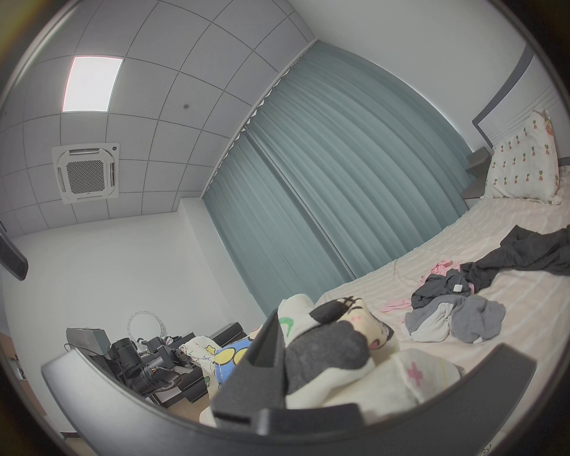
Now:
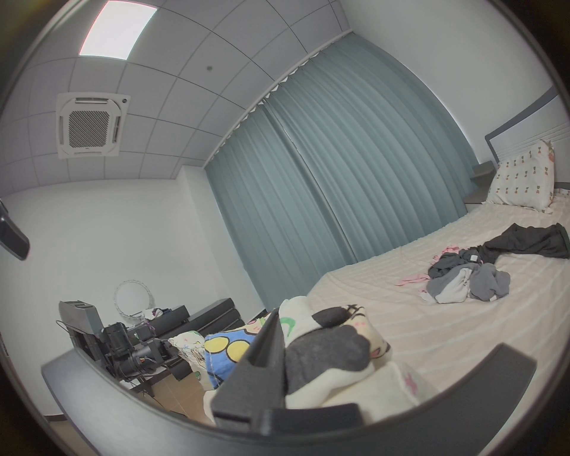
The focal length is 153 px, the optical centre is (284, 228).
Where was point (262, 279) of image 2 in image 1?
[267, 301]
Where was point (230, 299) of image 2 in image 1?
[237, 323]
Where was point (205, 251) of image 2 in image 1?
[209, 279]
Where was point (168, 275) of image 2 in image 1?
[176, 305]
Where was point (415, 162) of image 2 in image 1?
[401, 165]
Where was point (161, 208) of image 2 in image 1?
[165, 241]
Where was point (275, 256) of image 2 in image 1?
[275, 278]
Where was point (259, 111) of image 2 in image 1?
[243, 137]
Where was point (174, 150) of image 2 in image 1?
[170, 186]
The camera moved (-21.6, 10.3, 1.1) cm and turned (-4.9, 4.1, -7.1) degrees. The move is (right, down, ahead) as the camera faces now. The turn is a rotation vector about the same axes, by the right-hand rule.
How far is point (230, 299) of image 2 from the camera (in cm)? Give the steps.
In image 1: (237, 323)
Lens distortion: too large to triangulate
Estimated depth ≈ 203.6 cm
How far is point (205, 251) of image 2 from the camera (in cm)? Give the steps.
In image 1: (209, 279)
Lens distortion: too large to triangulate
Estimated depth ≈ 221.5 cm
